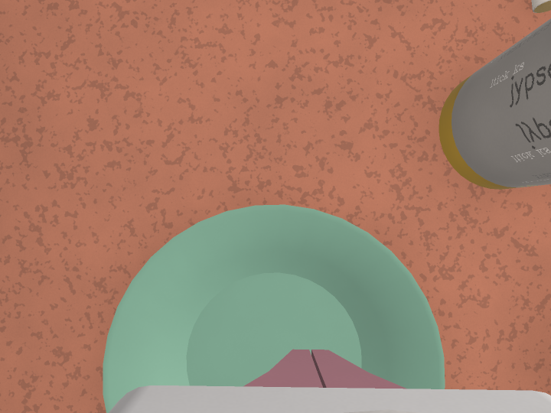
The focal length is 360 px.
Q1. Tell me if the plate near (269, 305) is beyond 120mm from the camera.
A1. Yes

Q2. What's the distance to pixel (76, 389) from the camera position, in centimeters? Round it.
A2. Depth: 20cm.

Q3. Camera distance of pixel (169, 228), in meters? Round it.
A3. Depth: 0.21m.

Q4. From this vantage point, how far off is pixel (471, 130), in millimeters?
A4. Somewhere near 175mm.

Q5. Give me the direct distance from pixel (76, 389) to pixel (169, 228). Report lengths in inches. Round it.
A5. Approximately 4in.

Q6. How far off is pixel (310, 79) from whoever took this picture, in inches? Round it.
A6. It's about 8in away.

